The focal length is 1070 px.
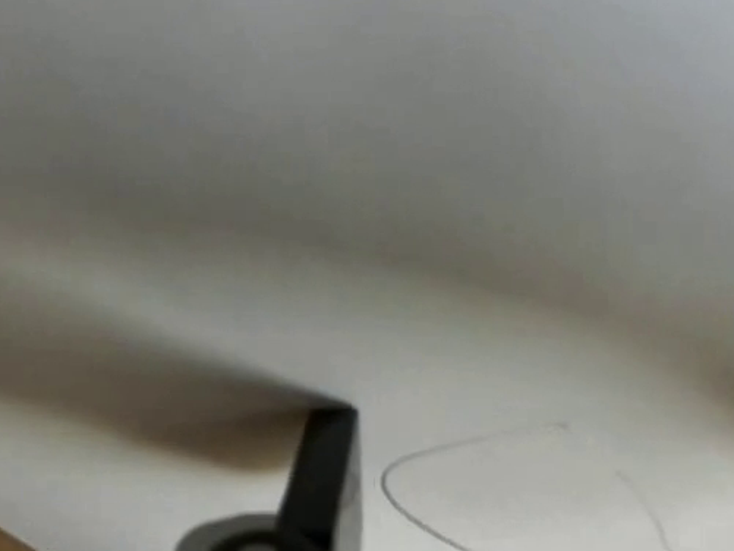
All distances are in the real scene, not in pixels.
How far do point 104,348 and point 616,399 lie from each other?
71mm

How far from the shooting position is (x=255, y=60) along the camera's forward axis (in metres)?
0.11

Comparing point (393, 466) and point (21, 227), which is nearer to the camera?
point (21, 227)

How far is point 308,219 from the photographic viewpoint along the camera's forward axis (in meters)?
0.13

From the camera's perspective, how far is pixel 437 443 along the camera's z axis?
161mm

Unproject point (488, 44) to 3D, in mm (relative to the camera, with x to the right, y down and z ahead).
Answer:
(12, -23, 107)

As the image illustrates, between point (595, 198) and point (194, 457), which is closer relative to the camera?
point (595, 198)

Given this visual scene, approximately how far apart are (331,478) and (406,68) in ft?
0.18

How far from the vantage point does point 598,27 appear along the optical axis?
0.10 m

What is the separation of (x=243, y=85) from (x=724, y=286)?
6.4cm

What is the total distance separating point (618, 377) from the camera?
148mm

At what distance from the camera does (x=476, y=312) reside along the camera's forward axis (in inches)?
5.46

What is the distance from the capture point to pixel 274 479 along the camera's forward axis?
0.562 feet

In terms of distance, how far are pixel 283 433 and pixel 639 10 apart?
0.280 feet

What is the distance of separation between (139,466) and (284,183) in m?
0.07

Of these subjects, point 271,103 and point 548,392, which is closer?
point 271,103

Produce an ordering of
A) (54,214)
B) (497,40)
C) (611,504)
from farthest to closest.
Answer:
(611,504) → (54,214) → (497,40)

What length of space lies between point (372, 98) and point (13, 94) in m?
0.04

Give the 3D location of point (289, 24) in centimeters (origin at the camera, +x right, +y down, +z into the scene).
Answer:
(-0.7, -2.5, 10.7)

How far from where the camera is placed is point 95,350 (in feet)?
0.49

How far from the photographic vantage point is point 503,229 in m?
0.13

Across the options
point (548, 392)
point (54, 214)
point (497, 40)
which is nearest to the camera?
point (497, 40)

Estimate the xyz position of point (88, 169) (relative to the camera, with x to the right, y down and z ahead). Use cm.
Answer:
(-3.1, -1.2, 12.3)
